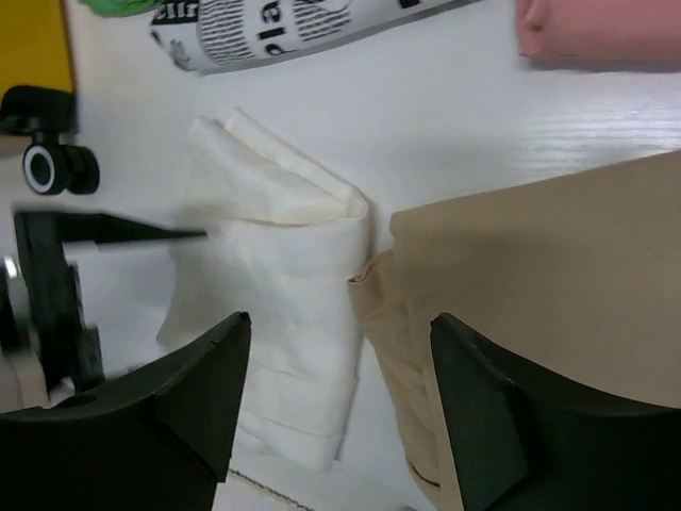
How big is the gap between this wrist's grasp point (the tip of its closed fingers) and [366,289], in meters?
0.129

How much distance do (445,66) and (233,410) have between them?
0.220 meters

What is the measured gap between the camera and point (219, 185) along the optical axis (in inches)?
12.70

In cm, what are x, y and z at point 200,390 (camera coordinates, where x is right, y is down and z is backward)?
(-3.4, 3.0, -9.6)

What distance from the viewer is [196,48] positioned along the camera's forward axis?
0.985 ft

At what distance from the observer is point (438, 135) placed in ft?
0.837

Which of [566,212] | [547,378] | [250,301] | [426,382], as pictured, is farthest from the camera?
[250,301]

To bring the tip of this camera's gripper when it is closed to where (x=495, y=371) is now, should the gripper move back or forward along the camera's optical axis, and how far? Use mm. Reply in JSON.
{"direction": "back", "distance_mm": 58}

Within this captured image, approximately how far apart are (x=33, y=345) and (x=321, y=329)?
0.554ft

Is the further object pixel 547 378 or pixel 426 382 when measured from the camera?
pixel 426 382

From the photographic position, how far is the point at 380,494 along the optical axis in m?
0.326

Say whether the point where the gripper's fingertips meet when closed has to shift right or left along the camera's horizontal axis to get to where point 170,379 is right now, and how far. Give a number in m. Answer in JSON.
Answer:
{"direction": "left", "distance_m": 0.034}

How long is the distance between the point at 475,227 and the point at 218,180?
0.640 feet

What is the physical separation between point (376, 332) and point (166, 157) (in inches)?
10.29

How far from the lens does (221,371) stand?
0.113 m

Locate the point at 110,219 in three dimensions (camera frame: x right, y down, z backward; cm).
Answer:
(-14.4, -2.5, -25.2)

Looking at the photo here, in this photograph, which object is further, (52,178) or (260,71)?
(52,178)

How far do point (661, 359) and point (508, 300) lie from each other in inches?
2.98

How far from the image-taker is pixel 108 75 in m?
0.415

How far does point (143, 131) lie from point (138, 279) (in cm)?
15.5

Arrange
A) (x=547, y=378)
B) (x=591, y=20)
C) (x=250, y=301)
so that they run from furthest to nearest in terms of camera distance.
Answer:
(x=250, y=301), (x=591, y=20), (x=547, y=378)

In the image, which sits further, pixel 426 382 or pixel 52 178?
pixel 52 178

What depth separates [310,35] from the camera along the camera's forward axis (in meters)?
0.264

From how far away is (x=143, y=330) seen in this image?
461mm

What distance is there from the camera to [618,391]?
21.4cm

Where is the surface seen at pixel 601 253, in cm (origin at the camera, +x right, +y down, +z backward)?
(12.5, -0.3, -20.5)

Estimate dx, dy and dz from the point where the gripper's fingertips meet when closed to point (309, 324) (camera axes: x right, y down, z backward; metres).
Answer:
(-0.025, 0.024, -0.153)
